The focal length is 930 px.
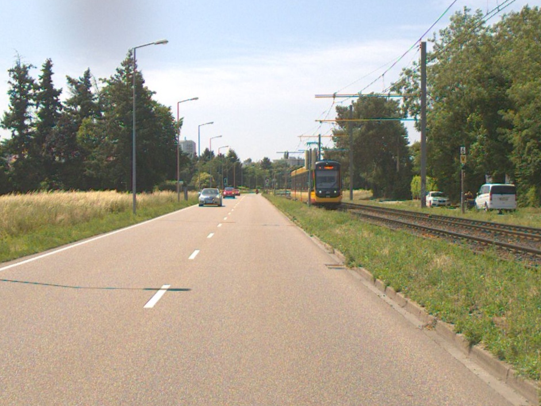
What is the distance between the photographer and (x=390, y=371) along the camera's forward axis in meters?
8.11

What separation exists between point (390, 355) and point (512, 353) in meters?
1.34

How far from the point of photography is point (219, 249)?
24.2m

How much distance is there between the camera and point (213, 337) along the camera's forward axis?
975 cm

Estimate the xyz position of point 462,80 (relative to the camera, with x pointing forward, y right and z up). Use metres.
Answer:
(75.76, 15.71, 9.56)

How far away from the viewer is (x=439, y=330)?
34.4 feet

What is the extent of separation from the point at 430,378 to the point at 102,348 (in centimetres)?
328

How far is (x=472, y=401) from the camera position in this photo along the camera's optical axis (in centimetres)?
685

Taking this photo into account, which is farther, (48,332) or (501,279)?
(501,279)

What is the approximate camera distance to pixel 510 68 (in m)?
61.7

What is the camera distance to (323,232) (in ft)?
96.2

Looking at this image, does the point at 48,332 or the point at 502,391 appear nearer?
the point at 502,391

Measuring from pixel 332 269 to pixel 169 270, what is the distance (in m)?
3.23

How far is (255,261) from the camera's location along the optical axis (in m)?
20.2

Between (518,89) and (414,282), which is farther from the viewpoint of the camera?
(518,89)

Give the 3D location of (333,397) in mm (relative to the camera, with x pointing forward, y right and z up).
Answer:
(7044, 476, -1402)

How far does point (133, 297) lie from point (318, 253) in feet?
32.5

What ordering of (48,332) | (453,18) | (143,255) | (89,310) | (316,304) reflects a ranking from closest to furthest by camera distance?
1. (48,332)
2. (89,310)
3. (316,304)
4. (143,255)
5. (453,18)

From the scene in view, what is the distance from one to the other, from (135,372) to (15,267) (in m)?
11.2

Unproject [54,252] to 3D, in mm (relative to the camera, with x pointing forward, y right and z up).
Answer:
(22649, -5254, -1157)

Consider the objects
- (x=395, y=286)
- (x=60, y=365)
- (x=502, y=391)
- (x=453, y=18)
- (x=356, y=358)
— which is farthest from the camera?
(x=453, y=18)

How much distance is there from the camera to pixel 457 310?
34.6 feet

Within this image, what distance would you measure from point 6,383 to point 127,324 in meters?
3.37
